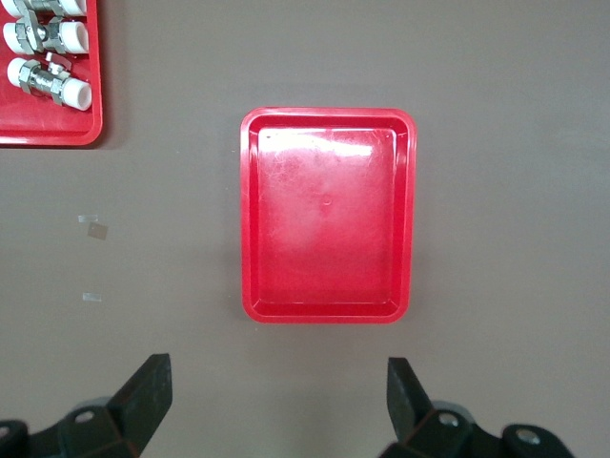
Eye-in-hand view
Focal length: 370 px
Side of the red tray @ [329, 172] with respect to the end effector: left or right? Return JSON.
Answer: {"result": "right"}
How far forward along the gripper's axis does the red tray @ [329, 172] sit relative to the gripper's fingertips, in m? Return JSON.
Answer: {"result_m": 0.434}
